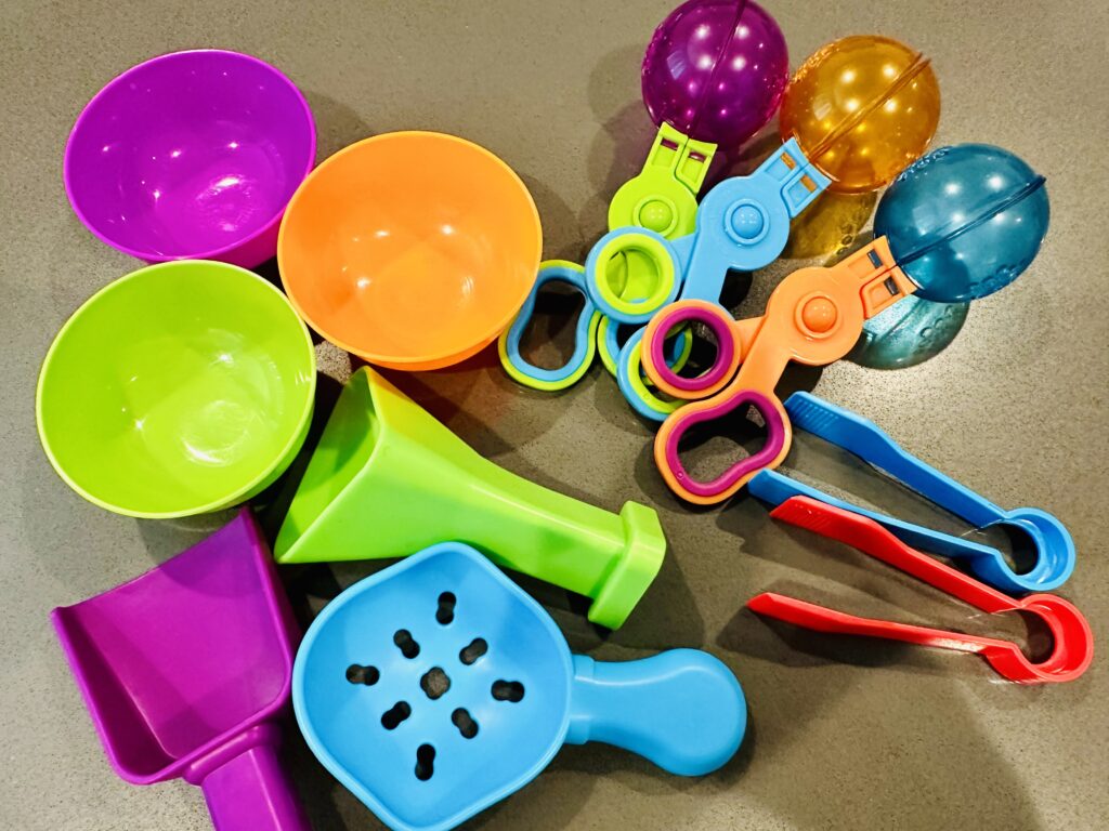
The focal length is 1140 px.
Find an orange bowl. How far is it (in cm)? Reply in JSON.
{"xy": [411, 249], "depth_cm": 43.8}
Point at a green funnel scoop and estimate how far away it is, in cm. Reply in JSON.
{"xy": [457, 500], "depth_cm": 38.8}
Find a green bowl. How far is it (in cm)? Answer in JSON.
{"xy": [178, 391], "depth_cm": 42.3}
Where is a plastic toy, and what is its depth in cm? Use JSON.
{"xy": [850, 297], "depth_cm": 41.8}
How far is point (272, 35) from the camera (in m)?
0.46
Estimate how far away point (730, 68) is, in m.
0.41
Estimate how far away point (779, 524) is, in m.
0.43
